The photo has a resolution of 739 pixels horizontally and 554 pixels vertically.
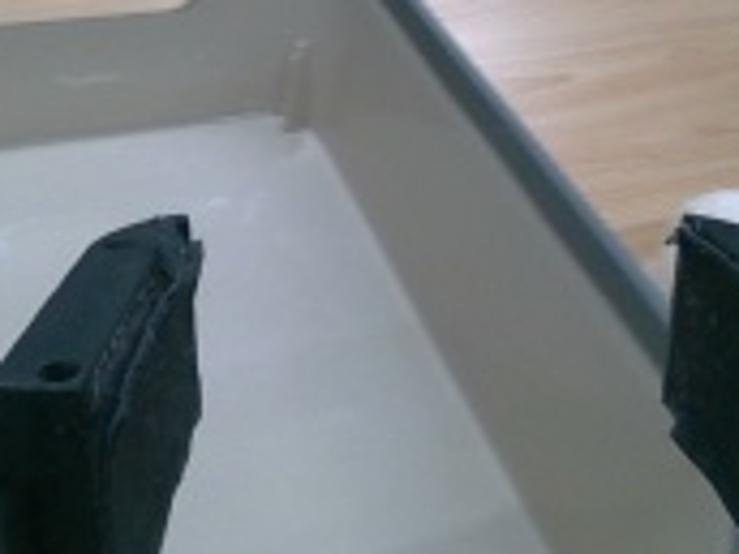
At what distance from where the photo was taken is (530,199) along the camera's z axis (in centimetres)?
25.0

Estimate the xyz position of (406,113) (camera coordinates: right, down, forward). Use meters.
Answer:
(0.012, -0.054, 0.306)

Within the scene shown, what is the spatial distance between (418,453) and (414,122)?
0.10 m

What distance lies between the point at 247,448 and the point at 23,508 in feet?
0.68

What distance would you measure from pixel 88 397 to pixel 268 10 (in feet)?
0.98

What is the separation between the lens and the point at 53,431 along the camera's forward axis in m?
0.07

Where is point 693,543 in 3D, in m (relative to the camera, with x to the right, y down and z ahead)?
(0.070, 0.057, 0.206)

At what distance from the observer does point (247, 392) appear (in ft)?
0.94

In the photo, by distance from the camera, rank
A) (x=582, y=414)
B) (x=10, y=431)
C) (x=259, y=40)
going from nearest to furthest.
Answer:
(x=10, y=431) < (x=582, y=414) < (x=259, y=40)

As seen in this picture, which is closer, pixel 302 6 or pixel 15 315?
pixel 15 315

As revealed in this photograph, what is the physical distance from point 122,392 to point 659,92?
41.7 cm

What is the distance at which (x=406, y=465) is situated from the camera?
0.916 feet

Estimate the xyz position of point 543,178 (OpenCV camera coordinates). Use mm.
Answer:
(45, -26, 244)

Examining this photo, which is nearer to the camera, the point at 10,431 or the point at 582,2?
the point at 10,431

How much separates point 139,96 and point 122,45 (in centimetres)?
2.3

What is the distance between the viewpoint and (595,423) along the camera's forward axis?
236 millimetres

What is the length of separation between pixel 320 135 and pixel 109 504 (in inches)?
12.12

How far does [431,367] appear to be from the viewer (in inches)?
12.04

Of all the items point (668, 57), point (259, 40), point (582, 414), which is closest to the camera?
point (582, 414)

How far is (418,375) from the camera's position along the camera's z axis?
30.4cm

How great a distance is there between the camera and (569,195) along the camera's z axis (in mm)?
238

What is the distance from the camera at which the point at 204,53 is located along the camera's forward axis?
0.35m

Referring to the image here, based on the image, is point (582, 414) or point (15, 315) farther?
point (15, 315)
